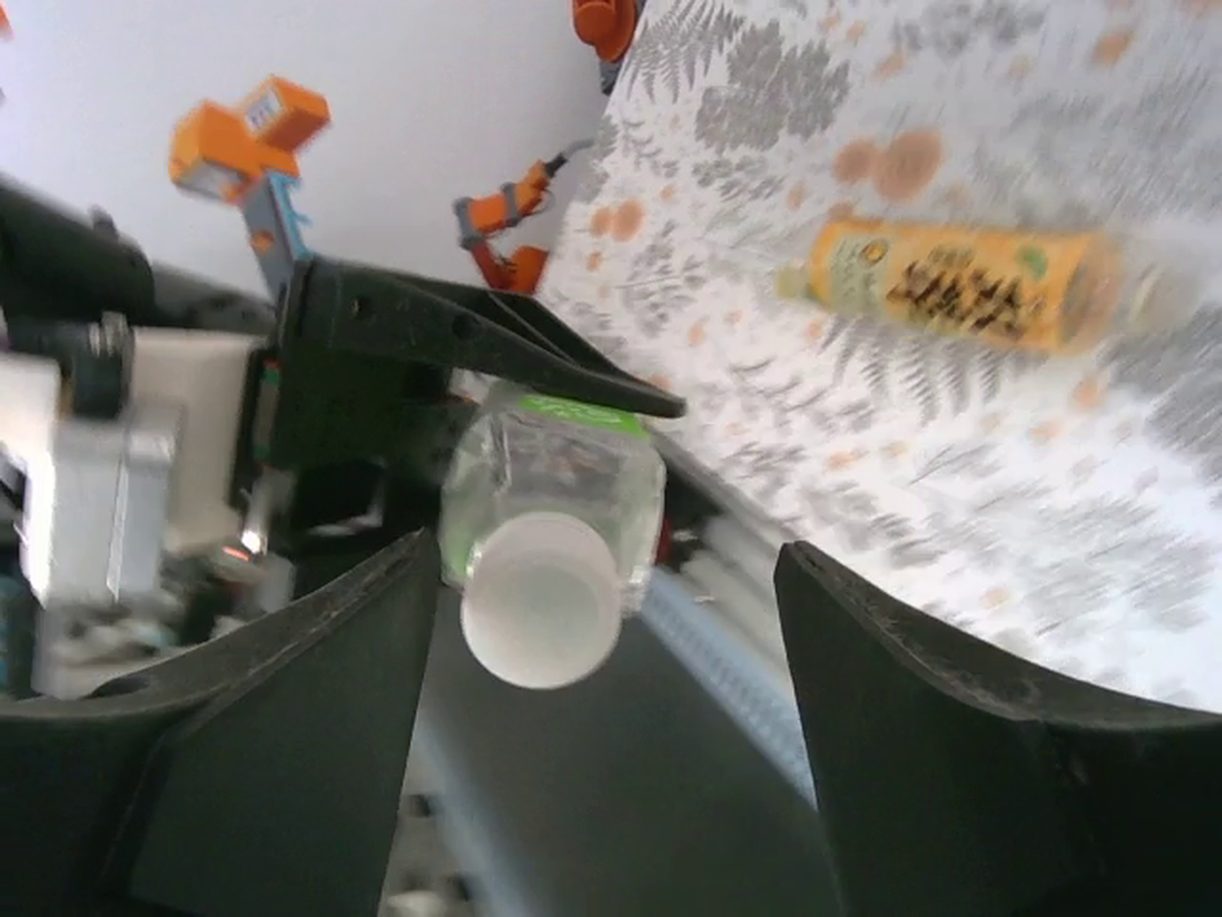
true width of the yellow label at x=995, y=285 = 5.6 cm
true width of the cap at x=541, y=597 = 3.2 cm
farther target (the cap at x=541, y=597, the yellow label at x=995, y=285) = the yellow label
